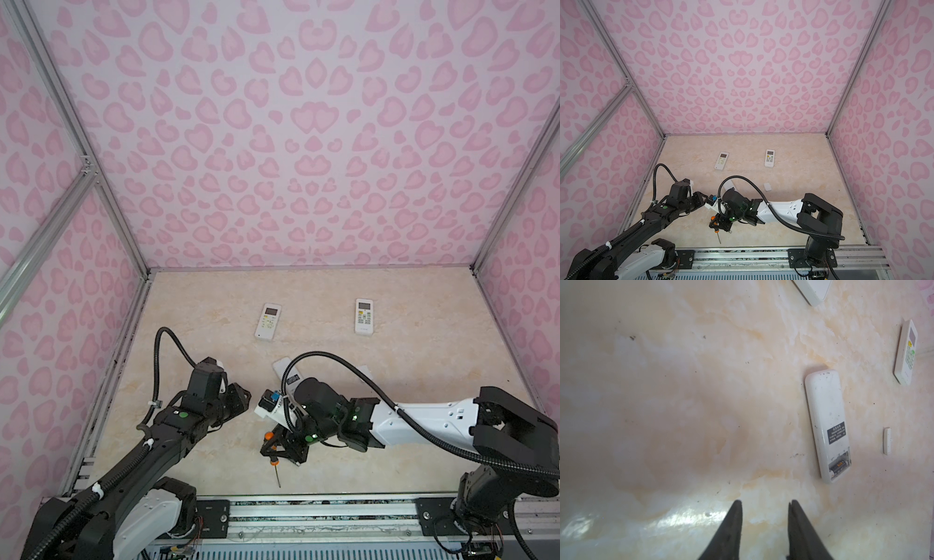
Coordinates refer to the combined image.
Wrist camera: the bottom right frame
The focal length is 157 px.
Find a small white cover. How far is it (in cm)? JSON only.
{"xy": [887, 441], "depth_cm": 30.9}
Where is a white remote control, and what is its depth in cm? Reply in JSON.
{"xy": [825, 415], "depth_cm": 18.5}
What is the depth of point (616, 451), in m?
0.100
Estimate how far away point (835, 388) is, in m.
0.195
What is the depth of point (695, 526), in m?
0.126
